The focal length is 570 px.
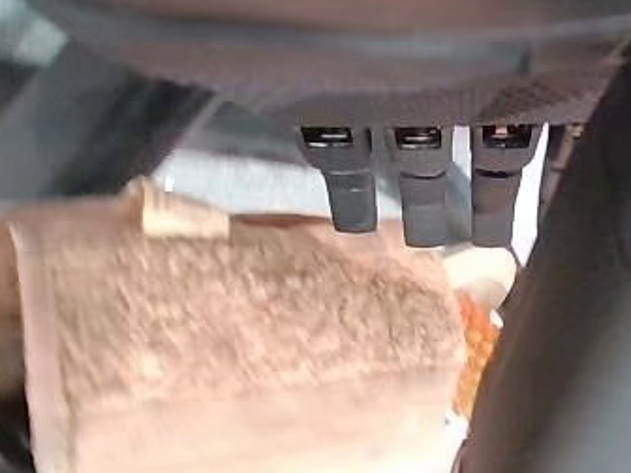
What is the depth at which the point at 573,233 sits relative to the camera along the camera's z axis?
0.193 ft

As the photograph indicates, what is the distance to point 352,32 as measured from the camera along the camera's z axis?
0.193 feet

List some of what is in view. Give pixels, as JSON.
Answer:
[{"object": "tan cloth", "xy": [211, 366]}]

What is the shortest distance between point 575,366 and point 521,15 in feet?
0.123

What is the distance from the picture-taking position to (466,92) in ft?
0.247

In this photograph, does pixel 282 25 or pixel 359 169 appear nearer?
pixel 282 25

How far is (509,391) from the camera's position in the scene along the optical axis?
71 millimetres

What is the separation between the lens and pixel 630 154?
52mm

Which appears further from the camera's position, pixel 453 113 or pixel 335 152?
pixel 335 152

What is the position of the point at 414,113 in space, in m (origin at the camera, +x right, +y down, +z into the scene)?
(0.016, -0.020, 0.092)

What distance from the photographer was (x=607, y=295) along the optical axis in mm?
54

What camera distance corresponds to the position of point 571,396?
0.198ft

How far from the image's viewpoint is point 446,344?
19.1 cm

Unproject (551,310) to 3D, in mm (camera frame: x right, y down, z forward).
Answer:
(27, 9, 62)

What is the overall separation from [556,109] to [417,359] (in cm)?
12.6

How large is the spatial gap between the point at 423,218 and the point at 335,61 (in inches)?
4.79

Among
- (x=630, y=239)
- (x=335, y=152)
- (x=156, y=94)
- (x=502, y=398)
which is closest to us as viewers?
(x=630, y=239)

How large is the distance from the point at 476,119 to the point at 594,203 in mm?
35
